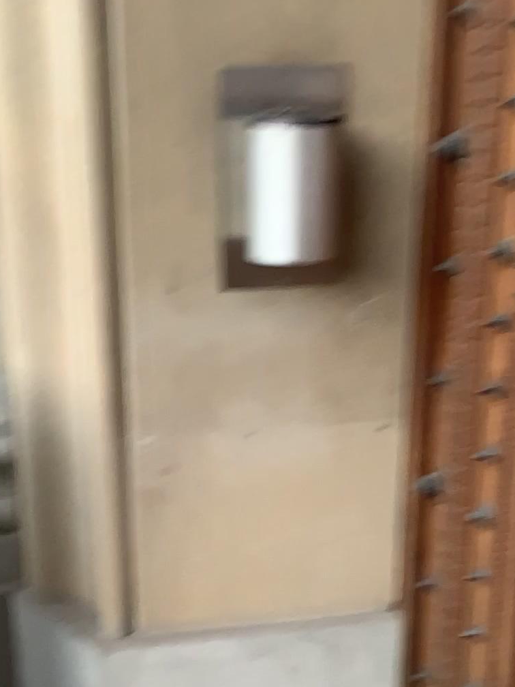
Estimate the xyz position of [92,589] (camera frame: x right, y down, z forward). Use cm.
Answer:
(-30, 45, 194)

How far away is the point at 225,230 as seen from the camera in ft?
5.69

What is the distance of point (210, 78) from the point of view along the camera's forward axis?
1.71 metres

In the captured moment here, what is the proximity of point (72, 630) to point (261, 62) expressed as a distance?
1070 millimetres

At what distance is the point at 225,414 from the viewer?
73.4 inches

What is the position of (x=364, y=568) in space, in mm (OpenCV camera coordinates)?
(197, 417, 1998)

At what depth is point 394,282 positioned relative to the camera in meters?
1.85

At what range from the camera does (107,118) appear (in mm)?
1695

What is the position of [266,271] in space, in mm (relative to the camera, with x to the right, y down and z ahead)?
(15, -117, 1790)

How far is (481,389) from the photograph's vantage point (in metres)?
1.64

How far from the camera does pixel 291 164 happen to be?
1.61 metres

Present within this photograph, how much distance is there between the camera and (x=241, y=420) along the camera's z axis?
1.87 m

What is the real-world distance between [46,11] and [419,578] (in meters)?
1.15

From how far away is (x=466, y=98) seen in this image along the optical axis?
1644mm
